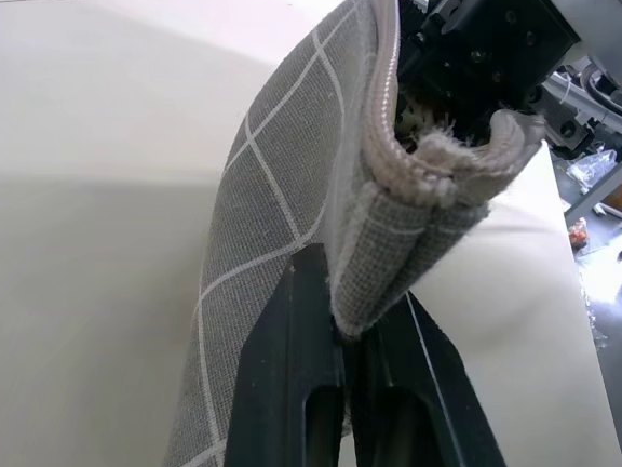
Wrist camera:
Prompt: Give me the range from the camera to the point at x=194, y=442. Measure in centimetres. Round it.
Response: approx. 9 cm

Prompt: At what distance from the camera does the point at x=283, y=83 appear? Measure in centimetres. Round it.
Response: approx. 13 cm

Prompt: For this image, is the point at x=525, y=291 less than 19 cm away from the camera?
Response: no

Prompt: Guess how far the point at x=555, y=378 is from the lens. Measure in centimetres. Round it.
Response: approx. 23 cm

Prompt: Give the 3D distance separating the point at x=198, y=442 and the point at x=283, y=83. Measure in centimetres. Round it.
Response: approx. 10 cm

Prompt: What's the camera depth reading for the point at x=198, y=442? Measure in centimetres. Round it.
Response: approx. 9 cm

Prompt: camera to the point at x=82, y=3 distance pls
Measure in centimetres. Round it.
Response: approx. 31 cm

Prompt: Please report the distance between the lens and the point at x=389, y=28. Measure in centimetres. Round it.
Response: approx. 9 cm

